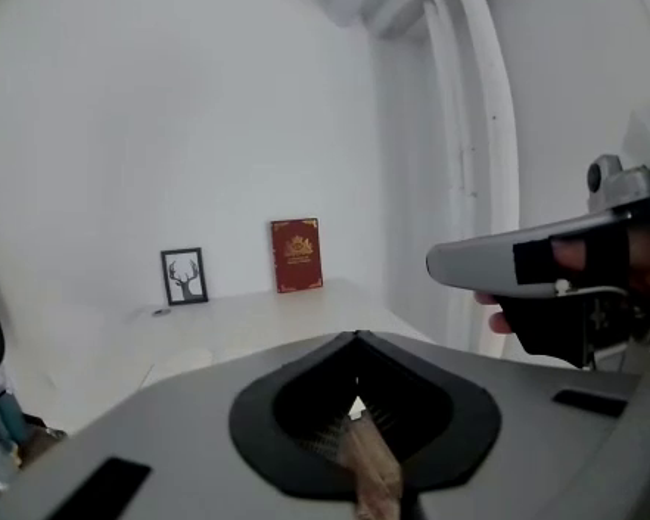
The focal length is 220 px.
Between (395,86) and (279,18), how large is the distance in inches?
24.56

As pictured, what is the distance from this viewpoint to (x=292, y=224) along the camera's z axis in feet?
2.591

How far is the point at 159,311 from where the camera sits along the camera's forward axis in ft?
2.289

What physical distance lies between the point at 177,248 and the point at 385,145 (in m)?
0.928

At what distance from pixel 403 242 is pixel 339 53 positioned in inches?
36.03

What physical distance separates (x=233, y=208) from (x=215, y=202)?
0.217ft

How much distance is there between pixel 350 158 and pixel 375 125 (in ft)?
0.662

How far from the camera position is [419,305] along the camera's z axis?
1088 mm

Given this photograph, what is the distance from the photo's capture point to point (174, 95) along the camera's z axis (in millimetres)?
600

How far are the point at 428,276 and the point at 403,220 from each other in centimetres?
33.2

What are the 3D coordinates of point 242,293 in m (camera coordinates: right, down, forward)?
(-0.308, 0.131, 0.830)

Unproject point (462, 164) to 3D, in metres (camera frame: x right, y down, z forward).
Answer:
(0.456, -0.308, 0.609)

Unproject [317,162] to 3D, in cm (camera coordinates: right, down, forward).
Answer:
(-3.4, -37.3, 80.3)

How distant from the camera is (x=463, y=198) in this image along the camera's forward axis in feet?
2.102

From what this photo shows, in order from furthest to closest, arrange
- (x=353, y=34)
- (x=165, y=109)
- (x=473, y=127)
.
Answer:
(x=353, y=34) → (x=165, y=109) → (x=473, y=127)

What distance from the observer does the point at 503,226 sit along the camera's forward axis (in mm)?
524

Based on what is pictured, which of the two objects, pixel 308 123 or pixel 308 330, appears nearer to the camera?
pixel 308 330

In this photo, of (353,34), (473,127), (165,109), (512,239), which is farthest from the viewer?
(353,34)

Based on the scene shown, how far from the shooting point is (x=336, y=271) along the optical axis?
91.8cm

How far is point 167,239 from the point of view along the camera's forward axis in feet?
2.350

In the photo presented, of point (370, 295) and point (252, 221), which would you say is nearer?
point (252, 221)

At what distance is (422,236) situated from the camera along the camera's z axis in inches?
39.73

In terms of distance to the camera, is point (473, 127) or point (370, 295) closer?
point (473, 127)
